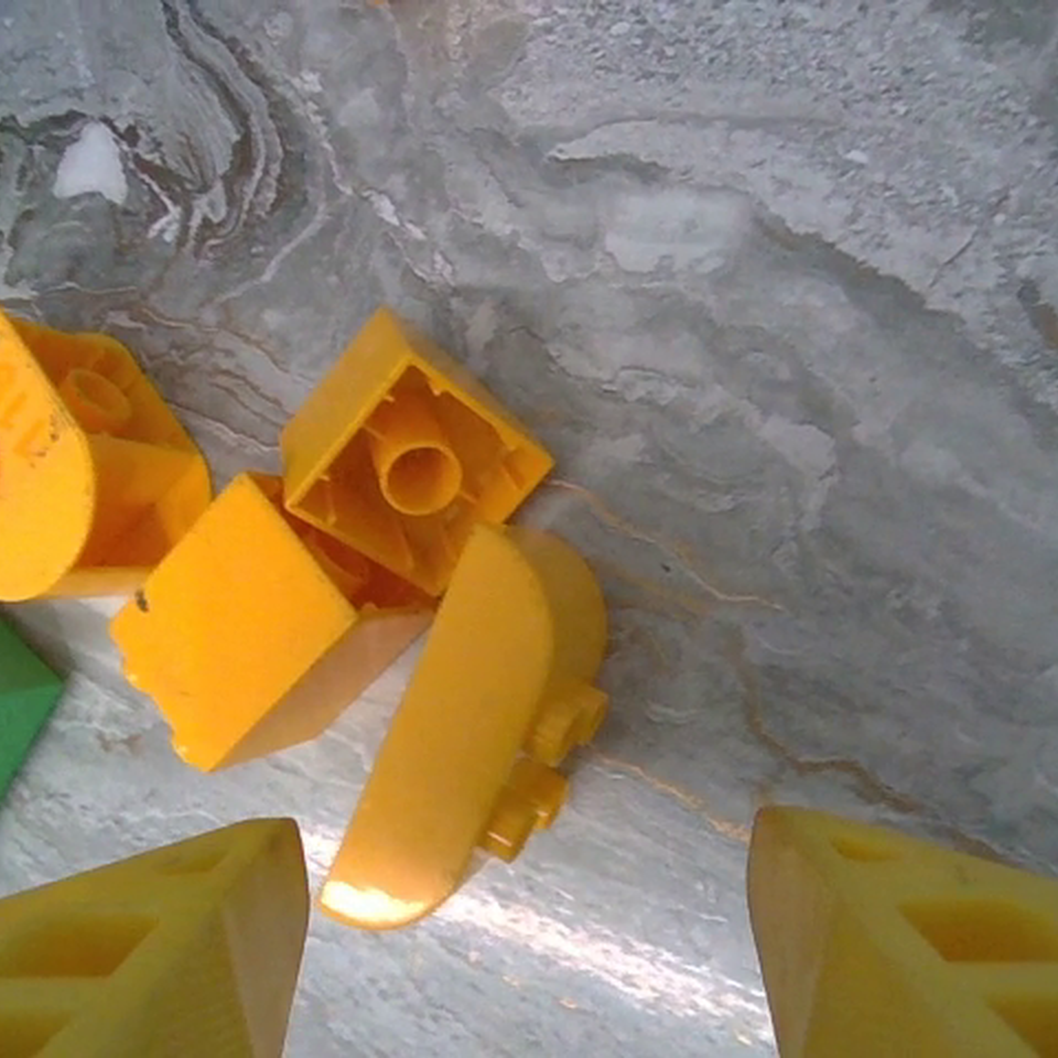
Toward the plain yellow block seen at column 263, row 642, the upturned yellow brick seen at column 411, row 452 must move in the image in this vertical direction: down.
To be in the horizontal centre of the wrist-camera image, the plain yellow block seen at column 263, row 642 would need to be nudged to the right.
